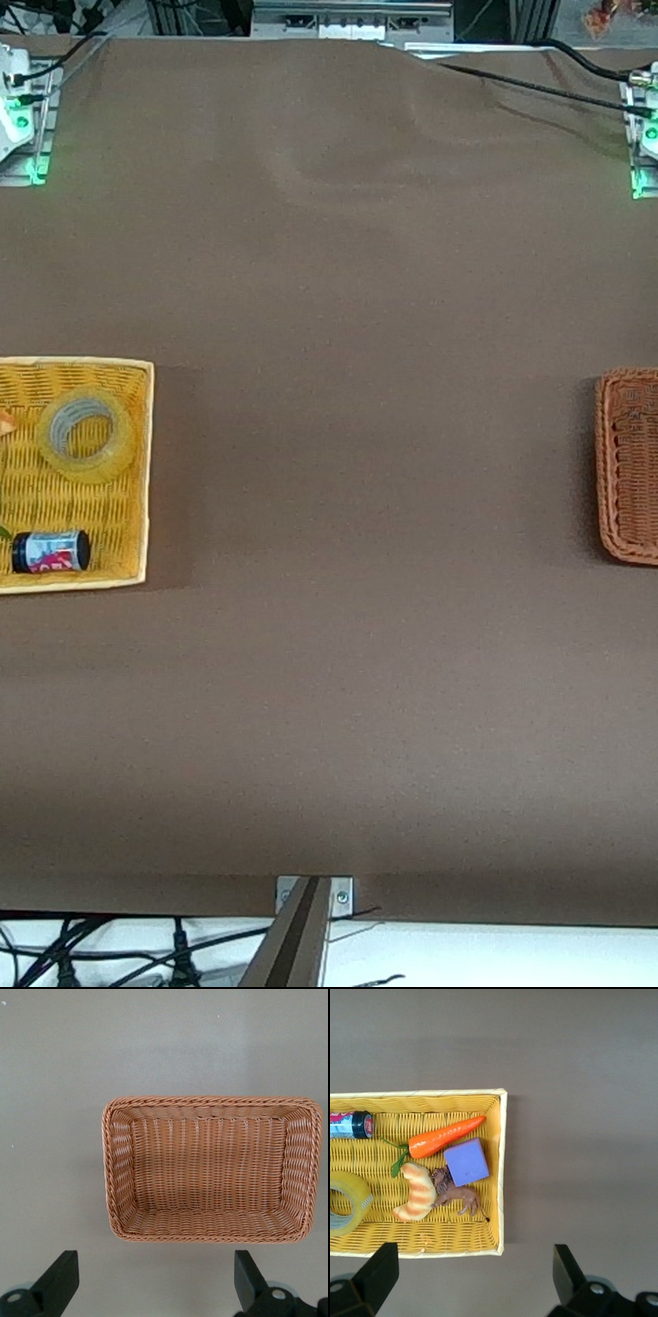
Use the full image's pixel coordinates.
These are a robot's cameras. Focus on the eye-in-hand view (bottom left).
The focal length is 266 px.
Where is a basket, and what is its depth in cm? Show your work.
Pixel: (212, 1101)
Edges: (104, 1167), (317, 1170)
Size in the image = sqrt((317 - 104)^2 + (1170 - 1167)^2) = 213 px
Physical size ≈ 34.0 cm
Distance from the camera = focal length * physical size / size in the image = 266 * 34.0 / 213 = 42.5 cm
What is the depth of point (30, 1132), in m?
0.486
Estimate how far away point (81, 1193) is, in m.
0.505
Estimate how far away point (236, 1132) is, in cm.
46.7
